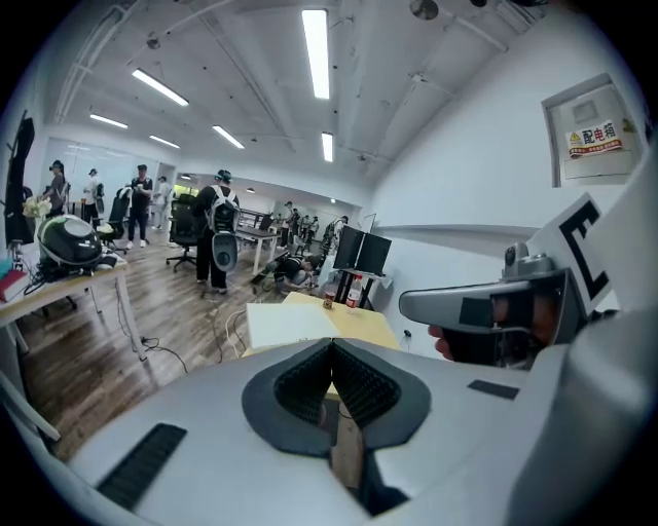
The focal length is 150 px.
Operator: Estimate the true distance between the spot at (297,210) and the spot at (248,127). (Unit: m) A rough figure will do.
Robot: About 3.2 metres.
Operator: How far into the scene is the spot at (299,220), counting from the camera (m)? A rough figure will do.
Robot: Approximately 5.5 metres.
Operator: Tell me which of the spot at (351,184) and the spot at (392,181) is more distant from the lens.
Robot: The spot at (351,184) is further.
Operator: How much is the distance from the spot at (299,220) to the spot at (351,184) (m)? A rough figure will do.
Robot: I get 2.2 metres.
